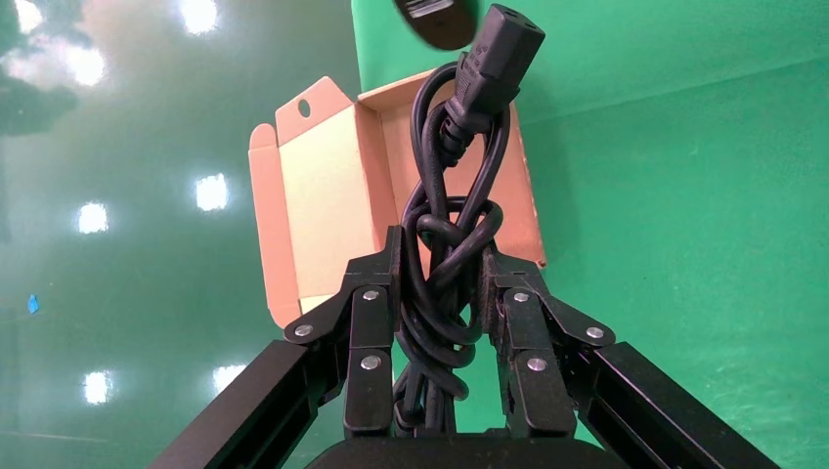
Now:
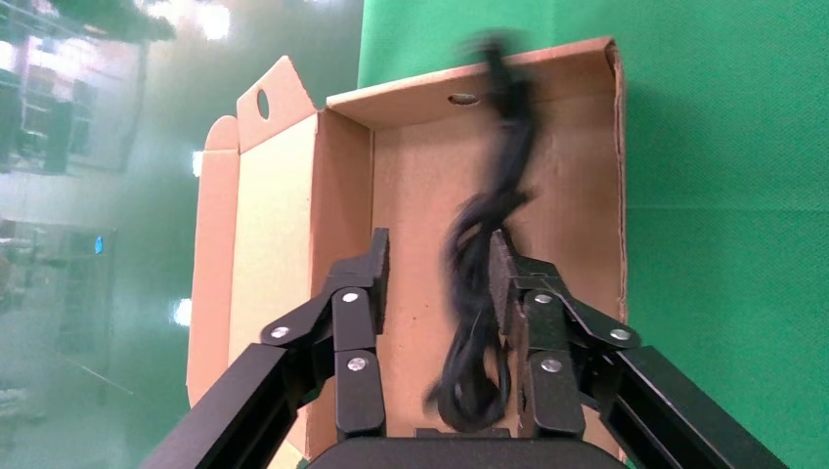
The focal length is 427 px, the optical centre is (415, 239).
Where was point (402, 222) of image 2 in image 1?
[408, 160]
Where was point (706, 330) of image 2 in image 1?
[565, 172]
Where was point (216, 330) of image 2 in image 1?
[284, 265]
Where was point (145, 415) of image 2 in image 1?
[223, 353]
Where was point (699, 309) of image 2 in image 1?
[561, 164]
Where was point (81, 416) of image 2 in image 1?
[154, 382]
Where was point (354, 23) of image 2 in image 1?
[352, 54]
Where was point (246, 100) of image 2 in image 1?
[286, 109]
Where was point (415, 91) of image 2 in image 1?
[411, 85]
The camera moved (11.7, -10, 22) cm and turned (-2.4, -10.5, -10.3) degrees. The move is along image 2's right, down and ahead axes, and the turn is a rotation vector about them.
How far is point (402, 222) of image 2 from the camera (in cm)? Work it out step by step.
In image 1: (408, 160)
Lens distortion: small
Without the rotation = (408, 160) rotated by (2.4, 10.5, 10.3) degrees = (503, 147)
Shift in x = 503 - 402 = 101 px
Pixels from centre = 503 - 415 = 88 px
Depth = (focal length * move right - pixels from centre * move ahead) / shift = (427 * 11.7 - 88 * 22) / 101 = (4995.9 - 1936) / 101 = 3059.9 / 101 = 30.3 cm
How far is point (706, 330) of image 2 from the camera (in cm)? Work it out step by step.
In image 1: (565, 172)
Lens distortion: small
Without the rotation = (565, 172) rotated by (2.4, 10.5, 10.3) degrees = (674, 185)
Shift in y = 185 - 330 = -145 px
Pixels from centre = 185 - 239 = -54 px
Depth = (focal length * move down - pixels from centre * move ahead) / shift = (427 * (-10) - (-54) * 22) / (-145) = (-4270 - (-1188)) / (-145) = -3082 / (-145) = 21.3 cm
